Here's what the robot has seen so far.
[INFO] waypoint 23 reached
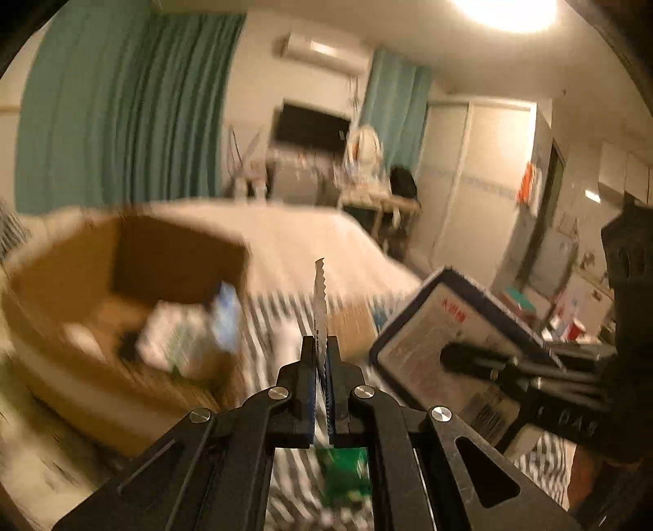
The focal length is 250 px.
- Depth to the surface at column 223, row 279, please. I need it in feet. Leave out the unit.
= 1.1
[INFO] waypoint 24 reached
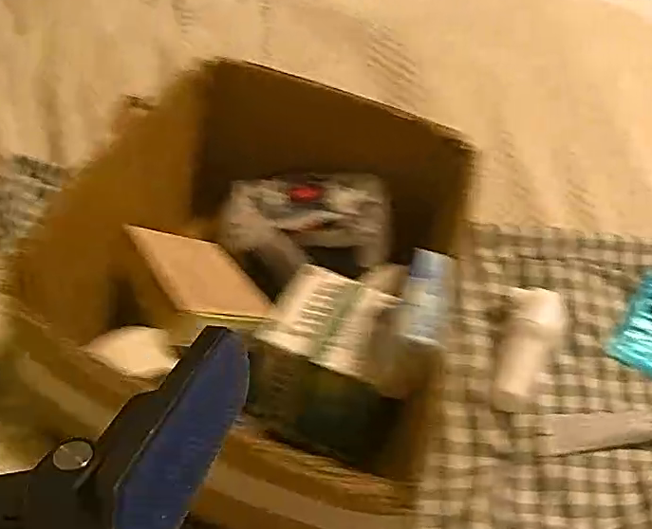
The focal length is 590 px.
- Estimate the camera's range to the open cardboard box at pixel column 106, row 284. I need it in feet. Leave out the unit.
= 1.3
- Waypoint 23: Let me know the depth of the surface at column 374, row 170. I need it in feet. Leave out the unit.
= 8.1
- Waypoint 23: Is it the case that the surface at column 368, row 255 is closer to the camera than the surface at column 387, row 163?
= yes
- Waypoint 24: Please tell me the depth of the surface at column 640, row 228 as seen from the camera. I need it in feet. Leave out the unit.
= 1.6
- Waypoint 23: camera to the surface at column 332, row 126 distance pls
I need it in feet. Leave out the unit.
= 7.1
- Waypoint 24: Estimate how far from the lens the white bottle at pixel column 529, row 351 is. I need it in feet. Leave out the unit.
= 1.3
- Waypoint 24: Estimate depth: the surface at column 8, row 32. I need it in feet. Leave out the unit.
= 2.5
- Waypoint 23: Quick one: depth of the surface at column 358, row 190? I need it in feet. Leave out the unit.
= 7.2
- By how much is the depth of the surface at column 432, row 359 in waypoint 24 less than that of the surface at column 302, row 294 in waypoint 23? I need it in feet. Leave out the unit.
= 0.6
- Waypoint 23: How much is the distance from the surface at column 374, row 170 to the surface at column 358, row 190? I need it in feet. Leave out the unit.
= 1.6
